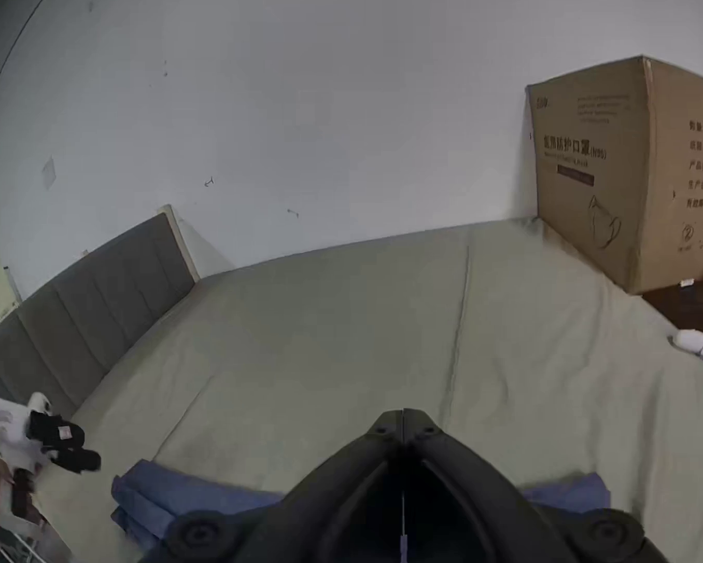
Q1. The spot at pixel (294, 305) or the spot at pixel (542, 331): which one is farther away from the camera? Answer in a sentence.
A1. Of the spot at pixel (294, 305) and the spot at pixel (542, 331), the one sitting further away is the spot at pixel (294, 305).

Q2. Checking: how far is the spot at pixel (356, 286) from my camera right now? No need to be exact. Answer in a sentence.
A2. The spot at pixel (356, 286) sits 77 cm from the camera.

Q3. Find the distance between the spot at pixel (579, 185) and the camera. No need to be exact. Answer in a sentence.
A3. Along the camera's viewing axis, the spot at pixel (579, 185) is 59 cm out.

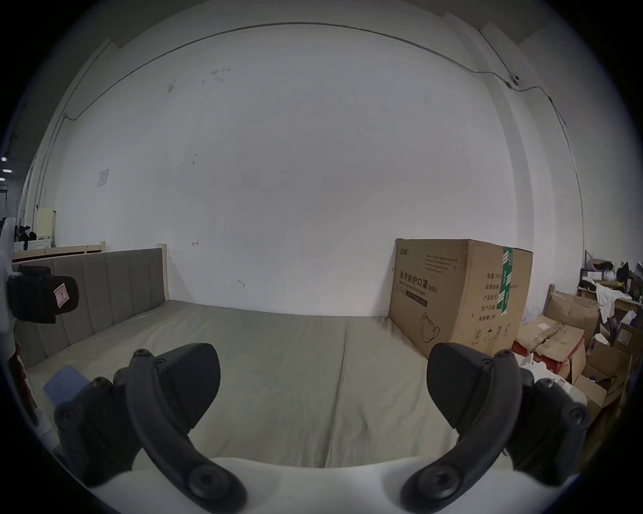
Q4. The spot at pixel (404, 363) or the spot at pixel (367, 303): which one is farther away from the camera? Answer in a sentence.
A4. Of the spot at pixel (404, 363) and the spot at pixel (367, 303), the one sitting further away is the spot at pixel (367, 303).

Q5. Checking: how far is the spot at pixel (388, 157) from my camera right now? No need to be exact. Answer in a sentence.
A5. The spot at pixel (388, 157) sits 105 cm from the camera.

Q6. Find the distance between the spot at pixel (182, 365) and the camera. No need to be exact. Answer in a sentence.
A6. Along the camera's viewing axis, the spot at pixel (182, 365) is 6 cm out.

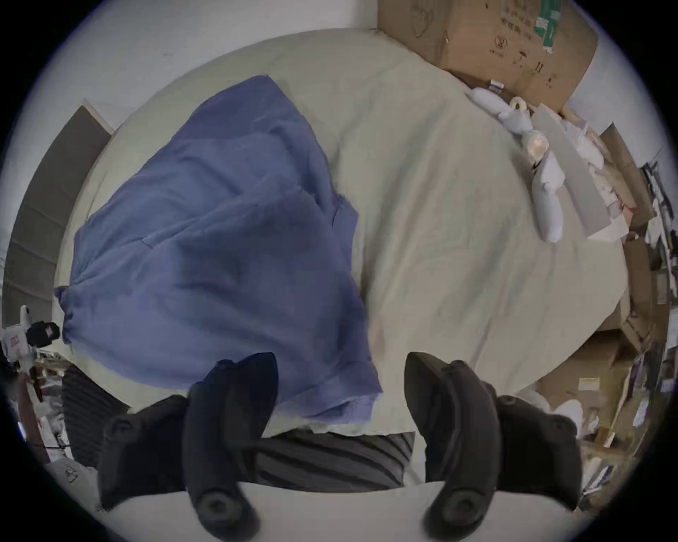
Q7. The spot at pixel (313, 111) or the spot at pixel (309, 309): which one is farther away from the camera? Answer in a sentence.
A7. Of the spot at pixel (313, 111) and the spot at pixel (309, 309), the one sitting further away is the spot at pixel (313, 111).

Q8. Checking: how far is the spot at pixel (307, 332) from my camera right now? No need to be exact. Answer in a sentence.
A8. The spot at pixel (307, 332) sits 14 cm from the camera.

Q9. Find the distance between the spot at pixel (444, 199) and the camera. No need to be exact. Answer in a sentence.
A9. Along the camera's viewing axis, the spot at pixel (444, 199) is 16 cm out.

